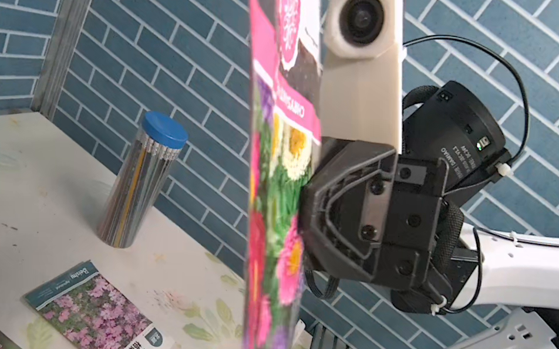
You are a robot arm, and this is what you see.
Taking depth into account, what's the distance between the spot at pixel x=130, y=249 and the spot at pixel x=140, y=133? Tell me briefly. Close to 18.5 cm.
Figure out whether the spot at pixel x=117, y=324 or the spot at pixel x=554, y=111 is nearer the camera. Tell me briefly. The spot at pixel x=117, y=324 is closest.
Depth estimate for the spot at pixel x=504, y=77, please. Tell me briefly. I'd say 65.0 cm.
